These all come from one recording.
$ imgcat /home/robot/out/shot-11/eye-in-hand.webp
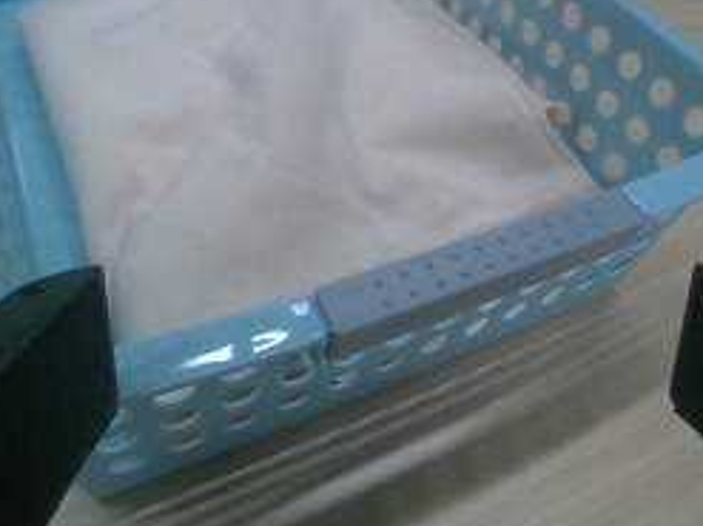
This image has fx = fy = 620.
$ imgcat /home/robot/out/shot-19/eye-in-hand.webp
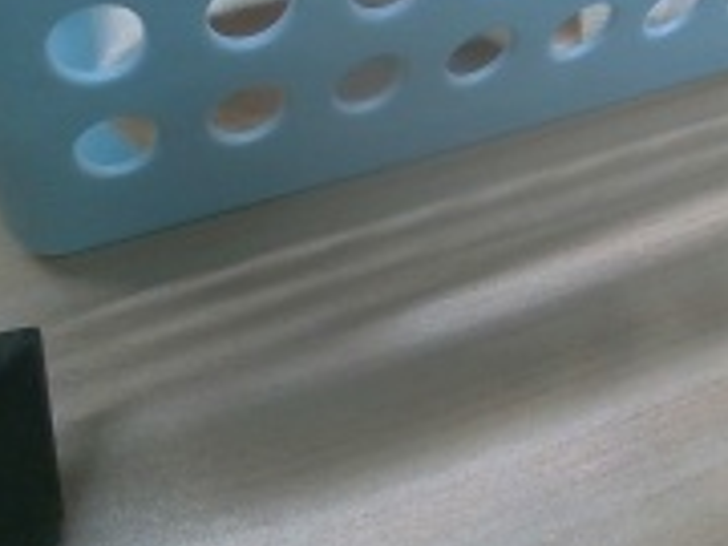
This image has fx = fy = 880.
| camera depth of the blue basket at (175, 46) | 8.7 centimeters. |
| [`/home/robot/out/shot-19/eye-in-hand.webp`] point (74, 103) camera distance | 8.8 centimeters. |
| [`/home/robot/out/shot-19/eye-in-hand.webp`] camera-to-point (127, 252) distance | 11.7 centimeters. |
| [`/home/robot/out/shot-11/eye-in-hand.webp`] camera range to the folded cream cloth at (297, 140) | 20.7 centimeters. |
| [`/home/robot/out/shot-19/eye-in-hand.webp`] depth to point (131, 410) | 10.6 centimeters. |
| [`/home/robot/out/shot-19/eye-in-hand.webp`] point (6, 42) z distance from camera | 7.8 centimeters. |
